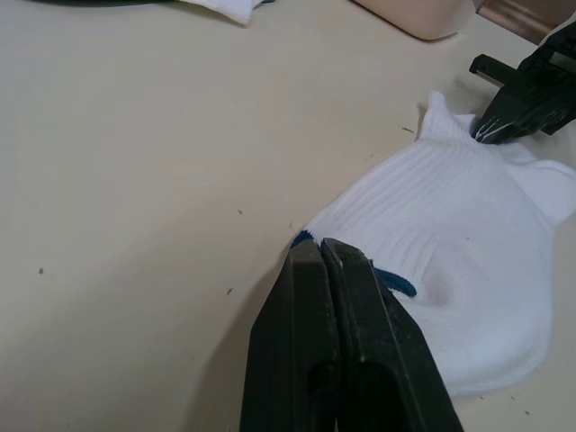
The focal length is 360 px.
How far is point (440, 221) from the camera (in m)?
0.134
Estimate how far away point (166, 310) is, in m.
0.092
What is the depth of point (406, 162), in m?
0.160
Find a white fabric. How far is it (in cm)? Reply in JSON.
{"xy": [459, 215], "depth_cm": 14.2}
